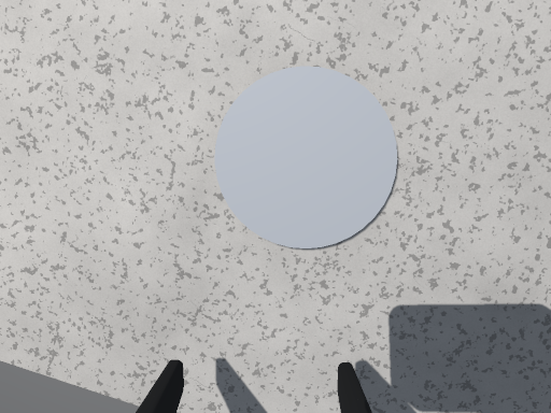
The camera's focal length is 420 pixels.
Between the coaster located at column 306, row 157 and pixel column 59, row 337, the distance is 16.9 centimeters.
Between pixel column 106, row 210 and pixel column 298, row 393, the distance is 14.1 centimeters.
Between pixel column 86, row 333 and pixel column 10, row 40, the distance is 15.5 centimeters.
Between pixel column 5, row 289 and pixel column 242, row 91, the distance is 17.0 centimeters.
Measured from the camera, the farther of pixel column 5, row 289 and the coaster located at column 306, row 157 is pixel column 5, row 289.
